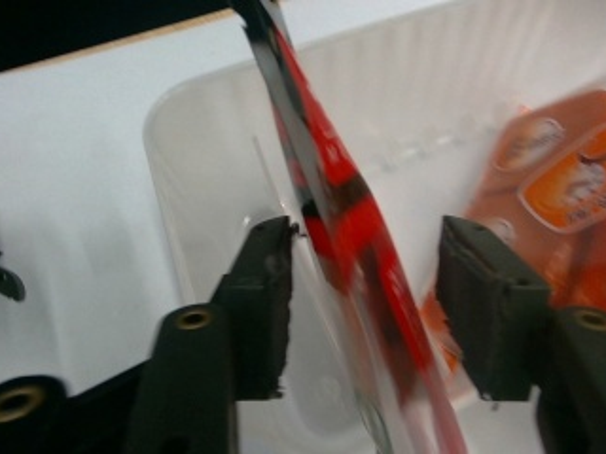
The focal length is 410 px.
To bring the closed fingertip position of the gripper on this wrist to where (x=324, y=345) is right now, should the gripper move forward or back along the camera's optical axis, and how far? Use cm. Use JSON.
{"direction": "forward", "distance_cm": 8.9}

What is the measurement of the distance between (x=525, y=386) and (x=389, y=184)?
0.178 meters

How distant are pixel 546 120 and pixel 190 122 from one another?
175 mm

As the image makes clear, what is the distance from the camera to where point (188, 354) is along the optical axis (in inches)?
2.47

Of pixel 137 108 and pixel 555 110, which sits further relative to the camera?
pixel 137 108

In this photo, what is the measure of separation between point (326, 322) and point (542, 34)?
191mm

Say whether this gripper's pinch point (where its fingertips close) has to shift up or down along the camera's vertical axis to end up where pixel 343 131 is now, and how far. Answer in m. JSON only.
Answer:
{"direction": "up", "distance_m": 0.058}

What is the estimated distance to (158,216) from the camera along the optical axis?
0.804 ft

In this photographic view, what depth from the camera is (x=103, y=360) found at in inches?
8.17

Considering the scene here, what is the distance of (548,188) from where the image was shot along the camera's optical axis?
169 millimetres

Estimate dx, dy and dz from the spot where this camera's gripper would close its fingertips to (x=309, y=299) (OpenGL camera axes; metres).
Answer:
(-0.013, -0.031, -0.100)

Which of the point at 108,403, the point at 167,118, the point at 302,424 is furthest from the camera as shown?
the point at 302,424

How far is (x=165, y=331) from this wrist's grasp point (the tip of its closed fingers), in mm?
59

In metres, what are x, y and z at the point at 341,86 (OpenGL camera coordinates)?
(0.019, 0.067, -0.194)

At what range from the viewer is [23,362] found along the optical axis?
0.211 meters

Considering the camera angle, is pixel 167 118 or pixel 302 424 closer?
pixel 167 118

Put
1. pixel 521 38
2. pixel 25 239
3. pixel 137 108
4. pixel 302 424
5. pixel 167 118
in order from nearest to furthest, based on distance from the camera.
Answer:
pixel 167 118 < pixel 302 424 < pixel 521 38 < pixel 25 239 < pixel 137 108

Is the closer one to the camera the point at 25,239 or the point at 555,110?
the point at 555,110

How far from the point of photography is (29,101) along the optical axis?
302 millimetres

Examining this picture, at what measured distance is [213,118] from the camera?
18.0 centimetres

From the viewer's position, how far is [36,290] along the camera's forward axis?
229 mm

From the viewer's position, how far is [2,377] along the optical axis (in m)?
0.208

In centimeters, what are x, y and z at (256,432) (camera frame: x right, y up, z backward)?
(-2.0, -9.2, -18.5)

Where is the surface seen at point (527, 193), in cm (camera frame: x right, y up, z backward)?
(10.0, 1.5, -17.6)

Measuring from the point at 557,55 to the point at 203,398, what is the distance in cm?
25.7

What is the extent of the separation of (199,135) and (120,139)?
12.4 centimetres

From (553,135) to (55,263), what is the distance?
0.269 m
